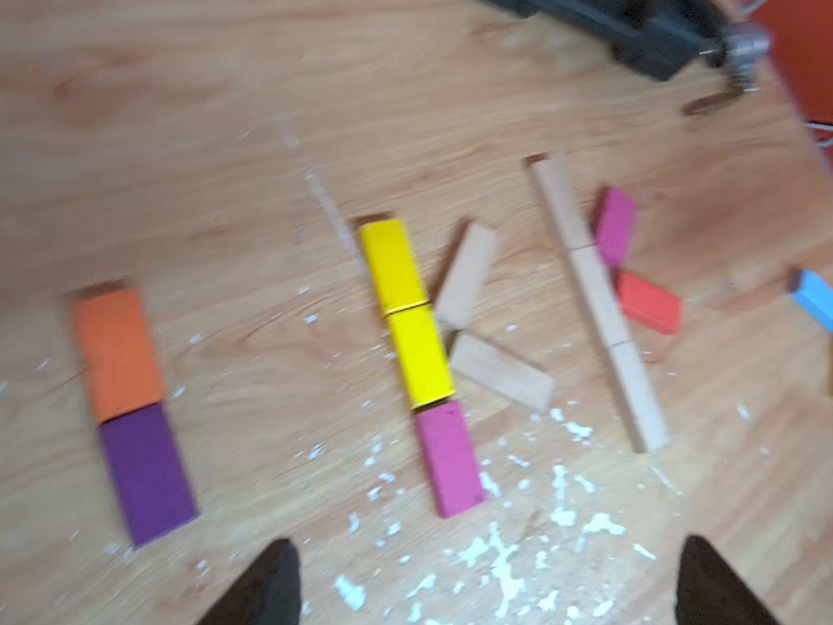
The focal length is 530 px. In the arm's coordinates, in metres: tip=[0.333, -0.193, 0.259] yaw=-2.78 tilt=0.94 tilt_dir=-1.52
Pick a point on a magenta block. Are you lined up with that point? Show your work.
Magenta block: pixel (440, 423)
Going straight down, the gripper lands at: (324, 528)
Offset right in the picture ≈ 0.062 m
Offset up in the picture ≈ 0.056 m
Picture right, in the arm's axes = (cos(yaw), sin(yaw)) = (cos(-2.78), sin(-2.78)) = (-0.935, -0.354)
Picture up, in the arm's axes = (-sin(yaw), cos(yaw)) = (0.354, -0.935)
Move = offset right × picture right + offset up × picture up = 0.062 × (-0.935, -0.354) + 0.056 × (0.354, -0.935) = (-0.038, -0.074) m
Goal = tip + move = (0.333, -0.193) + (-0.038, -0.074) = (0.295, -0.267) m
Distance to move = √((-0.038)² + (-0.074)²) = 0.083 m
Lined up (within 0.02 m)? 0.083 ≥ 0.02, so no
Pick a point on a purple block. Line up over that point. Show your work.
Purple block: pixel (157, 502)
Going straight down, the gripper lands at: (324, 528)
Offset right in the picture ≈ -0.084 m
Offset up in the picture ≈ 0.013 m
Picture right, in the arm's axes = (cos(yaw), sin(yaw)) = (cos(-2.78), sin(-2.78)) = (-0.935, -0.354)
Picture up, in the arm's axes = (-sin(yaw), cos(yaw)) = (0.354, -0.935)
Move = offset right × picture right + offset up × picture up = -0.084 × (-0.935, -0.354) + 0.013 × (0.354, -0.935) = (0.083, 0.018) m
Goal = tip + move = (0.333, -0.193) + (0.083, 0.018) = (0.416, -0.175) m
Distance to move = √(0.083² + 0.018²) = 0.085 m
Lined up before the move (within 0.02 m)? 0.085 ≥ 0.02, so no
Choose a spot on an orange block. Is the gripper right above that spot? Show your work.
Orange block: pixel (126, 384)
Going straight down, the gripper lands at: (324, 528)
Offset right in the picture ≈ -0.110 m
Offset up in the picture ≈ 0.065 m
Picture right, in the arm's axes = (cos(yaw), sin(yaw)) = (cos(-2.78), sin(-2.78)) = (-0.935, -0.354)
Picture up, in the arm's axes = (-sin(yaw), cos(yaw)) = (0.354, -0.935)
Move = offset right × picture right + offset up × picture up = -0.110 × (-0.935, -0.354) + 0.065 × (0.354, -0.935) = (0.126, -0.022) m
Goal = tip + move = (0.333, -0.193) + (0.126, -0.022) = (0.459, -0.215) m
Distance to move = √(0.126² + (-0.022)²) = 0.128 m
Lined up (within 0.02 m)? 0.128 ≥ 0.02, so no
